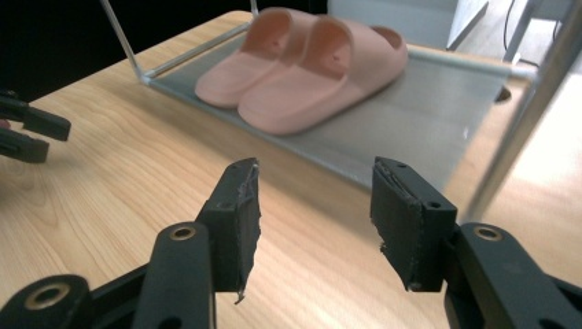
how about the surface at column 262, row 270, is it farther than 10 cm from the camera yes
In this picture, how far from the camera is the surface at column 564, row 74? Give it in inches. 5.2 in
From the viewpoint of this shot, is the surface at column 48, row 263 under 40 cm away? yes
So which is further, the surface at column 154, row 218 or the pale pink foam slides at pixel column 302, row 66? the pale pink foam slides at pixel column 302, row 66
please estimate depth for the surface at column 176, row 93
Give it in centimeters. 41.8 cm
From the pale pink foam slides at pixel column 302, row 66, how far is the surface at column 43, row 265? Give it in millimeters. 332 mm
